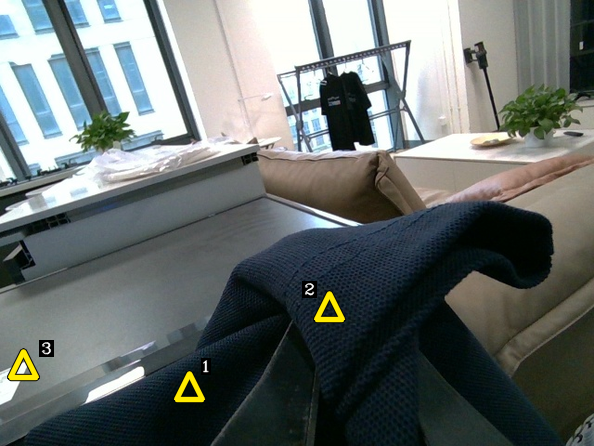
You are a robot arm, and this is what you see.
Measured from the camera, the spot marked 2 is 0.07 m away.
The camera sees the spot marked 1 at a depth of 0.09 m.
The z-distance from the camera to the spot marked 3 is 0.36 m.
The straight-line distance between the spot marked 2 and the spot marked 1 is 0.04 m.
